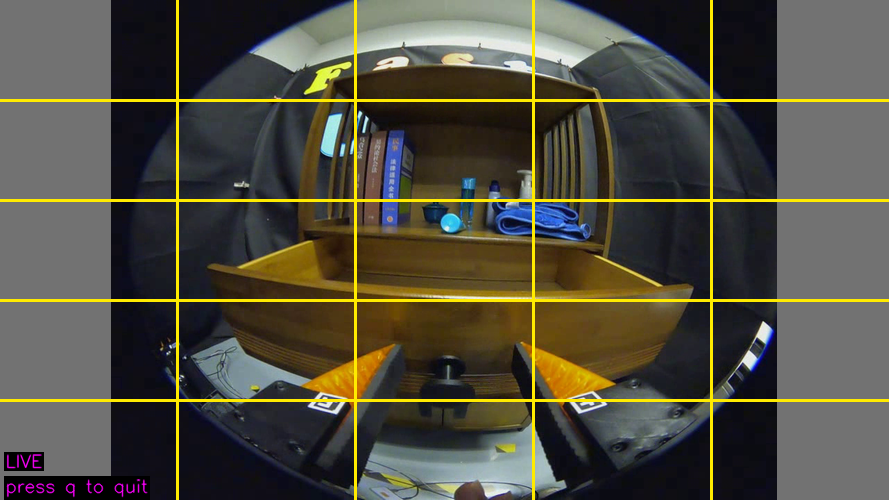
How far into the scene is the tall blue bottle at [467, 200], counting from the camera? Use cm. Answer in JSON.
{"value_cm": 56.9}

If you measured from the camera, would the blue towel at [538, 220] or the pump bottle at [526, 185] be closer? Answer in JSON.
{"value": "blue towel"}

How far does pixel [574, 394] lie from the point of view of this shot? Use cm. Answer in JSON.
{"value_cm": 6.9}

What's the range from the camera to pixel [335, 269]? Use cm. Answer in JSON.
{"value_cm": 41.1}

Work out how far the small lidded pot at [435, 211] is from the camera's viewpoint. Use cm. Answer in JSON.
{"value_cm": 56.5}

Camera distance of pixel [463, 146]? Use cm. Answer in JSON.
{"value_cm": 63.1}

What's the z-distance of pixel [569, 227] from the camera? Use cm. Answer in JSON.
{"value_cm": 36.6}

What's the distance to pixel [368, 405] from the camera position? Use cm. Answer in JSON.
{"value_cm": 6.9}

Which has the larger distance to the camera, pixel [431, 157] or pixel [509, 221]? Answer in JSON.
{"value": "pixel [431, 157]"}

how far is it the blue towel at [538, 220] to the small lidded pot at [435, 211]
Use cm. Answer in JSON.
{"value_cm": 27.5}

